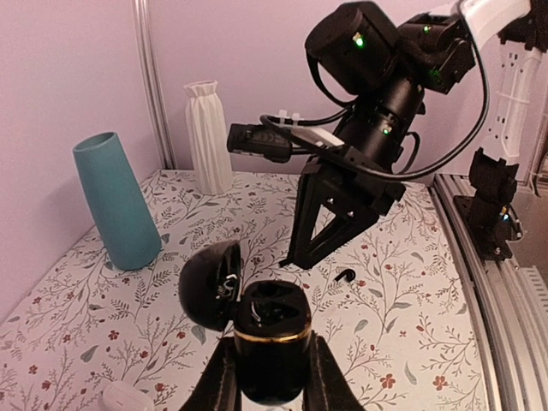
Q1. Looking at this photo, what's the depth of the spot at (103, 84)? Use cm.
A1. 54.5 cm.

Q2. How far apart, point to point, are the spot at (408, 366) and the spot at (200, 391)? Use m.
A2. 0.309 m.

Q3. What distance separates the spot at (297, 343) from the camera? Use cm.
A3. 6.8 cm.

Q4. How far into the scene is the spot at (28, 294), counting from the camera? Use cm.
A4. 38.2 cm.

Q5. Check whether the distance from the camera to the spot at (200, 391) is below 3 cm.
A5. No.

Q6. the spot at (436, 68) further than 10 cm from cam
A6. Yes.

